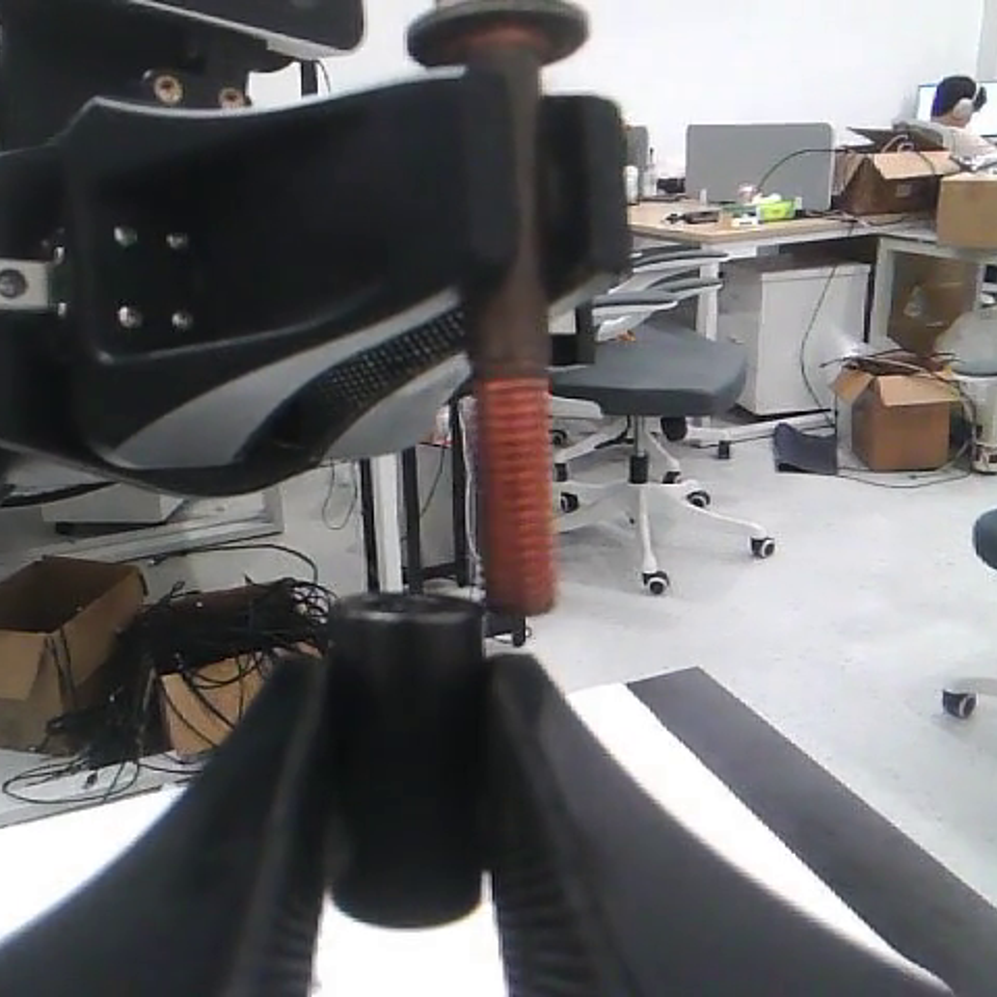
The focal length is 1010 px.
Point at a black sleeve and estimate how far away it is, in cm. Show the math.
Pixel: (403, 771)
Edges: (407, 593), (407, 927)
Apparent size = 927 − 593 = 334 px
Physical size ≈ 3.4 cm
Distance = focal length × physical size / apparent size = 1010 × 3.4 / 334 = 10.3 cm
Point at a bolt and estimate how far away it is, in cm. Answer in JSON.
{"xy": [518, 437], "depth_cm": 10.6}
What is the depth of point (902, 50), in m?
4.227
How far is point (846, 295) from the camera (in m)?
3.547
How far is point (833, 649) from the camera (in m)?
2.224
